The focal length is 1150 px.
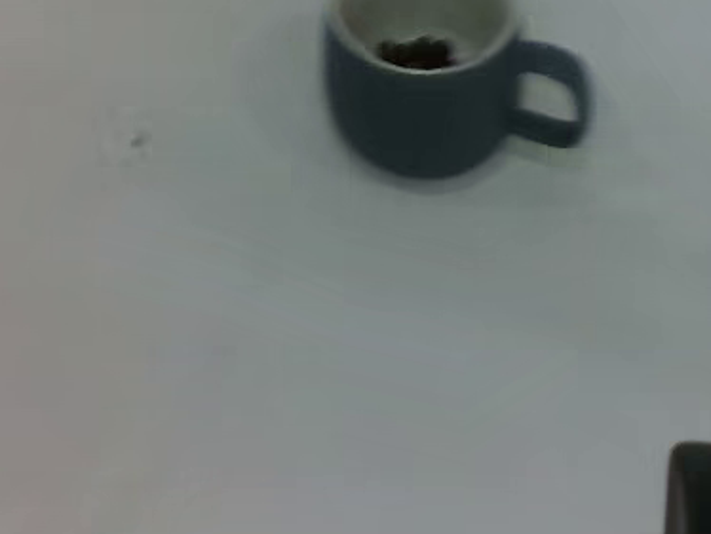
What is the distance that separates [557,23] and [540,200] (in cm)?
10.1

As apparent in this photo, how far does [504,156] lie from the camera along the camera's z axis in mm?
543

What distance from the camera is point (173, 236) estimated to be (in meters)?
0.533

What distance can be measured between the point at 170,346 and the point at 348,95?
13.3cm

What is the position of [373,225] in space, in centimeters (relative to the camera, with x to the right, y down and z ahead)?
(0.8, -1.9, 53.1)

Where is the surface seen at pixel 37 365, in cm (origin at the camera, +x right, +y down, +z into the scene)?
(-13.4, 4.1, 50.8)

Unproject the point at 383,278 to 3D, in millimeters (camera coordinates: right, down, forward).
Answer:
(12, 5, 519)

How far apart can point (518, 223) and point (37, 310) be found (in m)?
0.216

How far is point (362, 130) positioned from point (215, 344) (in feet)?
0.377

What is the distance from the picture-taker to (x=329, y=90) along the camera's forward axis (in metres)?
0.532

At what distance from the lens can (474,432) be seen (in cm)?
48.7

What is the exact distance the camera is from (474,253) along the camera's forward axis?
0.522m

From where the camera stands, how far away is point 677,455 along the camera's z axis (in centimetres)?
47.6

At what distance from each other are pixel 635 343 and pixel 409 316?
10.0cm

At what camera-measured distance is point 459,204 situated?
0.533 metres

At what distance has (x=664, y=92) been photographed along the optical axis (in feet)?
1.814

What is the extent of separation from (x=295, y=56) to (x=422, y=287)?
14.0 cm

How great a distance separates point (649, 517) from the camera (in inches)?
18.46
